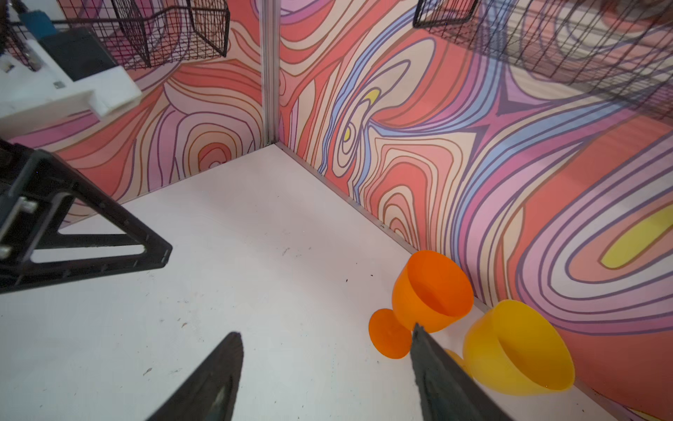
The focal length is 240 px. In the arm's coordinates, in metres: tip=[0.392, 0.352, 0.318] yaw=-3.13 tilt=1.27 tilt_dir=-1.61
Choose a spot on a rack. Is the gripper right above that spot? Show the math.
Rack: pixel (599, 46)
Spot straight below the gripper: below the image
Error right in the image ≈ 0.312 m
Error up in the image ≈ 0.280 m
Image right, in the arm's axes = (cos(yaw), sin(yaw)) = (cos(-3.13), sin(-3.13)) = (-1.000, -0.012)
Image up, in the arm's axes = (-sin(yaw), cos(yaw)) = (0.012, -1.000)
Move = error right · image right + error up · image up = 0.312 · (-1.000, -0.012) + 0.280 · (0.012, -1.000) = (-0.309, -0.284) m
New position = tip + move = (0.392, 0.352) + (-0.309, -0.284) = (0.083, 0.068) m
Distance to move = √((-0.309)² + (-0.284)²) = 0.420 m
Lined up (within 0.02 m)? 0.420 ≥ 0.02, so no
